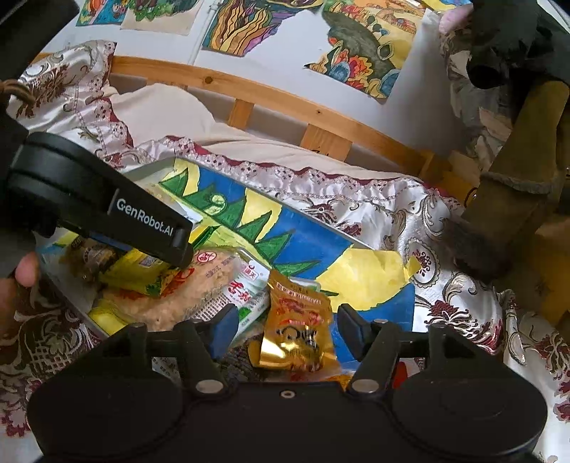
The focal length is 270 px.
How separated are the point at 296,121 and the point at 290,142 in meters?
0.06

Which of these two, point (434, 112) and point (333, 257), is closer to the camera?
point (333, 257)

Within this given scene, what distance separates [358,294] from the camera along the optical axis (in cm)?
29.7

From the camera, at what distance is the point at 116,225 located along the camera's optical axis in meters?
0.08

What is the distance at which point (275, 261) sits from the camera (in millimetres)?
297

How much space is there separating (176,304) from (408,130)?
73.5cm

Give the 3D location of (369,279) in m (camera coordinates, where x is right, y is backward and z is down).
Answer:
(0.098, -0.312, 0.040)

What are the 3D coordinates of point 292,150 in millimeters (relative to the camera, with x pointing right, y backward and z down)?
(9, -561, -210)

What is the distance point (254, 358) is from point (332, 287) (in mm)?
161

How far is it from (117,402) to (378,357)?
0.231 ft

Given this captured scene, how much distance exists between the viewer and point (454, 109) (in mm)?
530

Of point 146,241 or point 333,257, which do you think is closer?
point 146,241

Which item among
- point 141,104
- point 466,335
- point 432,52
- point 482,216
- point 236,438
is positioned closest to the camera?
point 236,438

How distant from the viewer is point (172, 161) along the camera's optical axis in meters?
0.34

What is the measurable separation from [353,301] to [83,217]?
0.890 feet

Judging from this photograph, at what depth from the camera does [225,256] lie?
0.700 feet

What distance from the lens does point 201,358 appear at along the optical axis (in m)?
0.07

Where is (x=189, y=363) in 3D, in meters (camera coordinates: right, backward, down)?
(-0.027, -0.065, 0.032)

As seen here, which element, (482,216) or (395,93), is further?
(395,93)

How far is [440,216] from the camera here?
402mm

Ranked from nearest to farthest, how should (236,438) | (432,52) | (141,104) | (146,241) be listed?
(236,438), (146,241), (141,104), (432,52)

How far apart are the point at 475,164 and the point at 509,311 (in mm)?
399

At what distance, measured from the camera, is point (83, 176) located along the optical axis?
0.199 feet
